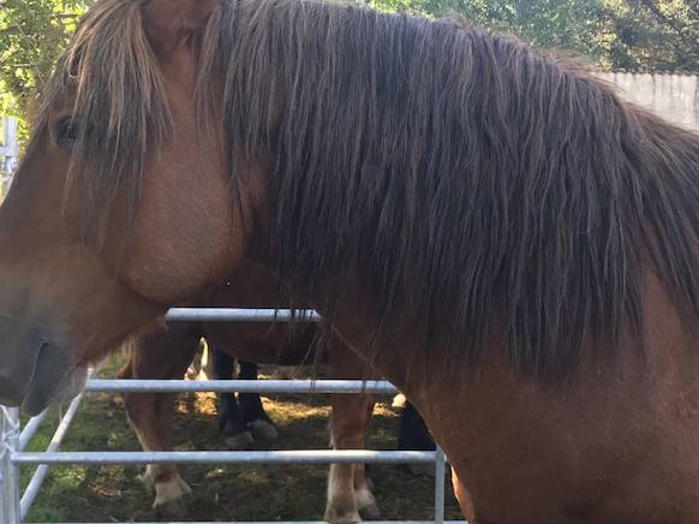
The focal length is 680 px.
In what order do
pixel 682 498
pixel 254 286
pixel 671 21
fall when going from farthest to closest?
pixel 671 21, pixel 254 286, pixel 682 498

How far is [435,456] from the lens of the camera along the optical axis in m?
3.04

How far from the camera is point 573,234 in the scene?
144cm

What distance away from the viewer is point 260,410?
196 inches

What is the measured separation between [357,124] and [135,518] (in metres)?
3.04

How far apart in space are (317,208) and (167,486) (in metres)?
2.84

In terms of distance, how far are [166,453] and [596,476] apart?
2118 mm

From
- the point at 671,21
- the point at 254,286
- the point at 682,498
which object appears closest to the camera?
the point at 682,498

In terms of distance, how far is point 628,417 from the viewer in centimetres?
138

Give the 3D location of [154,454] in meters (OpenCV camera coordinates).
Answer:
(-0.85, 0.84, 2.99)

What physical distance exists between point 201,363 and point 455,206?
517 centimetres

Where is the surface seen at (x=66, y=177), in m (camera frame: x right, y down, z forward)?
(-0.58, -0.17, 1.41)

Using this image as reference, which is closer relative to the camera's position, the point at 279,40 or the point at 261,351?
the point at 279,40

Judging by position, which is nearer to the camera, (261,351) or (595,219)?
(595,219)

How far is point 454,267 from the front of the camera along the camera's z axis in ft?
4.79

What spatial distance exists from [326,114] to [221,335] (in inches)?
102

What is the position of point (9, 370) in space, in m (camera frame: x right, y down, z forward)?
(-0.69, 0.22, 1.39)

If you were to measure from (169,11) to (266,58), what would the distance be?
0.70 feet

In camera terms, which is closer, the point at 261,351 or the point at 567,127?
the point at 567,127

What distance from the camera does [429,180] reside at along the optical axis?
1.44m

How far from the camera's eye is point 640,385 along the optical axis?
1.39 meters

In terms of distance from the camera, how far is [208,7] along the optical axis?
1429mm

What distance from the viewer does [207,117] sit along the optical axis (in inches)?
55.7
